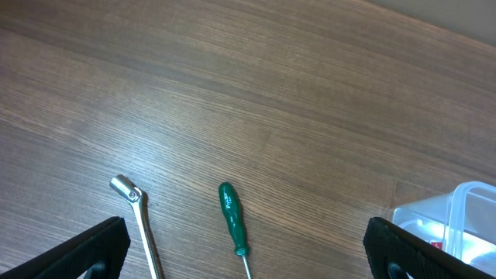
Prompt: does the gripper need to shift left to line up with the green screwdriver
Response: Yep

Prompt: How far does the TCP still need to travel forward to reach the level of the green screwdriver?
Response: Approximately 5.2 inches

